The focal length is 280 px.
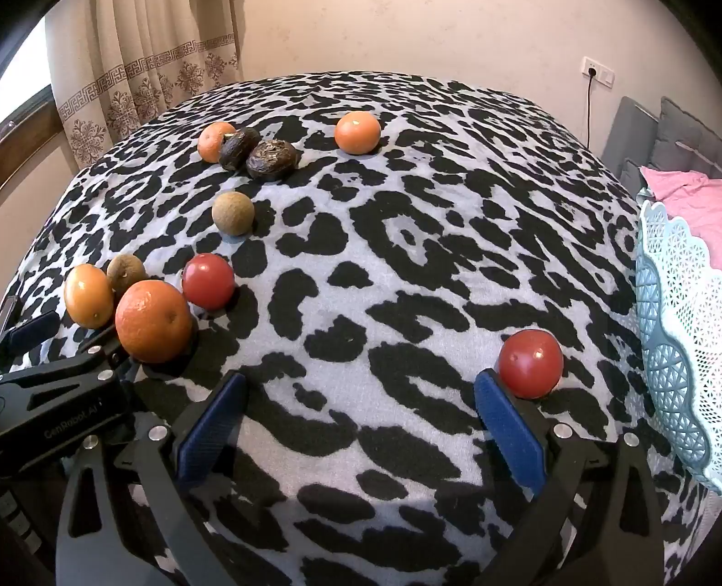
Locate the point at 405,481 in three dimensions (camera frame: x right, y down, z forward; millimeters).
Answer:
(16, 69, 85)

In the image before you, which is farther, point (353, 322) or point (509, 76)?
point (509, 76)

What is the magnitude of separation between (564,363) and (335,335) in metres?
0.115

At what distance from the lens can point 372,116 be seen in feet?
0.643

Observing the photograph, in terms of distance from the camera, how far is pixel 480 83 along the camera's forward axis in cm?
80.8

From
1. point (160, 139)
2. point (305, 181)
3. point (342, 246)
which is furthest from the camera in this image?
point (160, 139)

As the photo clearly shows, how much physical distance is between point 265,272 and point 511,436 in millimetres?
134

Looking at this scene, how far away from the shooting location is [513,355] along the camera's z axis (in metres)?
0.100

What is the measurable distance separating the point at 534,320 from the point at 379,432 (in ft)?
0.311

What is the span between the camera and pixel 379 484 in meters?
0.085

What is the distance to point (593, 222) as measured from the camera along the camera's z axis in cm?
17.5

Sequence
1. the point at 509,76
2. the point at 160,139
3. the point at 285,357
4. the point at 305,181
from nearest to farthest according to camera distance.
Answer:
the point at 285,357 → the point at 305,181 → the point at 160,139 → the point at 509,76

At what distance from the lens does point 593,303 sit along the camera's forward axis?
13.0 cm

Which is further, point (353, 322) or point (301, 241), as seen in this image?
point (301, 241)

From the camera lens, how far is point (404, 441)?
96 millimetres

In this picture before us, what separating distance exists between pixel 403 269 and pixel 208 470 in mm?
124

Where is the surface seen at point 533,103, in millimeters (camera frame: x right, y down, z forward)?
(329, -362, 366)

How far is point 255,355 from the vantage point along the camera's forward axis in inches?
4.57

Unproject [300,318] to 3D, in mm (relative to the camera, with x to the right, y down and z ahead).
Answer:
(-27, 12, 126)

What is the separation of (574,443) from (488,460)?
0.043 meters

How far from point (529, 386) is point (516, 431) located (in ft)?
0.093

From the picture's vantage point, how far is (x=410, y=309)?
0.423ft

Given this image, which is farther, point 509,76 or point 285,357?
point 509,76
